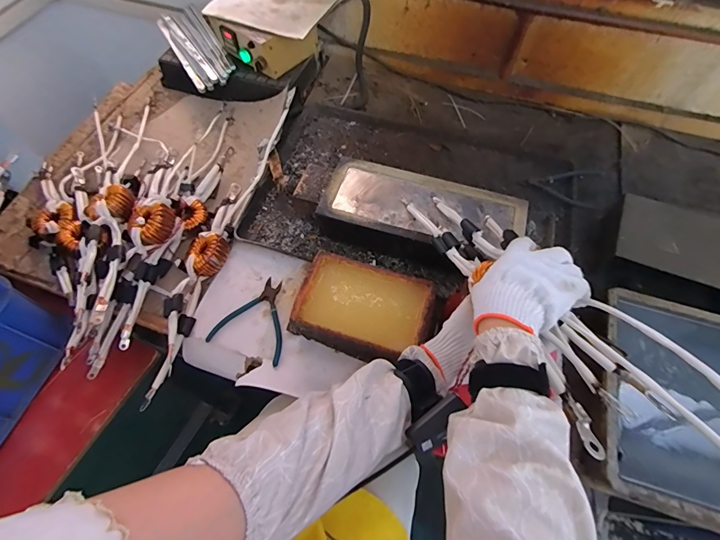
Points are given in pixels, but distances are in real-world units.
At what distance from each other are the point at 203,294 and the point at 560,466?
1.914 ft

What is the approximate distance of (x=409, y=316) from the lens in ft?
1.828

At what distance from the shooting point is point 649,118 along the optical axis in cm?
87.5

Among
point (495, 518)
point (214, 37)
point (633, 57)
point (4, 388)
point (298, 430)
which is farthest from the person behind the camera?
point (214, 37)

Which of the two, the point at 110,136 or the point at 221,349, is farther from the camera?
the point at 110,136

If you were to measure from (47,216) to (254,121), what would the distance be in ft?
1.483

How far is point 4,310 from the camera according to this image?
1.813 ft

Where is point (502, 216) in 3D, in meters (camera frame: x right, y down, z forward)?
(0.242, -0.091, 0.632)

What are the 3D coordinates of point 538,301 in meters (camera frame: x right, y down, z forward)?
(0.171, 0.030, 0.357)

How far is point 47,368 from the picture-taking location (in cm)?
65.0

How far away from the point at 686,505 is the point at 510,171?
0.606 meters

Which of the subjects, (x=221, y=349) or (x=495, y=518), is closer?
(x=495, y=518)

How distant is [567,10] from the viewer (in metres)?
0.764

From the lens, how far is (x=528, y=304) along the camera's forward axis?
35.4 cm

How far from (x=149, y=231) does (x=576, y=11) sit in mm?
938

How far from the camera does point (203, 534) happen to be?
9.36 inches

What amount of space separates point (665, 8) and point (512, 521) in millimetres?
957

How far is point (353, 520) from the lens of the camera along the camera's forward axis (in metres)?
0.538

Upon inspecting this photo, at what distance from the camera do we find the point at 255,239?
704 millimetres

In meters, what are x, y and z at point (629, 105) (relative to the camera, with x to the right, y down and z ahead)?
(0.637, -0.389, 0.883)

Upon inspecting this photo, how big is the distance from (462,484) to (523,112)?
35.09 inches

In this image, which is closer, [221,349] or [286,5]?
[221,349]

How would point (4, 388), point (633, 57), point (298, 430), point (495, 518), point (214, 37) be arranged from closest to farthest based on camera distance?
point (495, 518) → point (298, 430) → point (4, 388) → point (633, 57) → point (214, 37)
